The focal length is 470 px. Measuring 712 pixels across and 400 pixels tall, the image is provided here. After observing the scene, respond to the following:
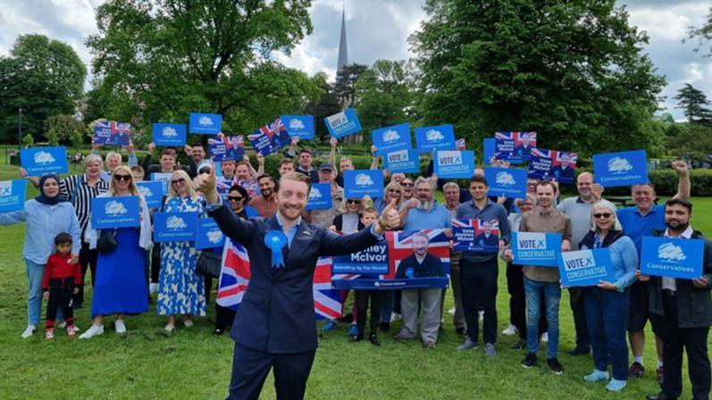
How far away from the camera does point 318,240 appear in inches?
126

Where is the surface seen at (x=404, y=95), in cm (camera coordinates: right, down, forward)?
(734, -1583, 7131)

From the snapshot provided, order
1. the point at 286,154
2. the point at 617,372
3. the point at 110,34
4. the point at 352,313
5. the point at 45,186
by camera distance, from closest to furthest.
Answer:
1. the point at 617,372
2. the point at 45,186
3. the point at 352,313
4. the point at 286,154
5. the point at 110,34

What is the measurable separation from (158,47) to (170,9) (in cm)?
304

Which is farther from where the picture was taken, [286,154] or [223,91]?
[223,91]

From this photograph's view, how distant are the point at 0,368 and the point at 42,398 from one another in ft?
3.80

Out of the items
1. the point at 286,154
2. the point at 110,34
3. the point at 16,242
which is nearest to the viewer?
the point at 286,154

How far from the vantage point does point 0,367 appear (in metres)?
5.36

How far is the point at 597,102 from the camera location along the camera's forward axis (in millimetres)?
25219

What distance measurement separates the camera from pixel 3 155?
172ft

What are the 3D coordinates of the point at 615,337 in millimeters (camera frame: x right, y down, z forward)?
(2882, 1530, 5199)

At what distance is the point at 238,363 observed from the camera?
303cm

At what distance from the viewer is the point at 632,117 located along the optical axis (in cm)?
2502

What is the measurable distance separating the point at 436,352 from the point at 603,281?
2.31 m

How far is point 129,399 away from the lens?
185 inches

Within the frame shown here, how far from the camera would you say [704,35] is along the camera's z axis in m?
21.3

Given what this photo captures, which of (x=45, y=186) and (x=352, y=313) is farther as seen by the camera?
(x=352, y=313)

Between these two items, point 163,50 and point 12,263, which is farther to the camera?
point 163,50

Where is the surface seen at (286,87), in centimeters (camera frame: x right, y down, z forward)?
(-400, -650, 2695)

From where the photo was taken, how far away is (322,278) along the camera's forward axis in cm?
650

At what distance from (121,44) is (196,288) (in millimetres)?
22029

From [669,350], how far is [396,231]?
3447mm

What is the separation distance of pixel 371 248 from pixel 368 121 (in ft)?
216
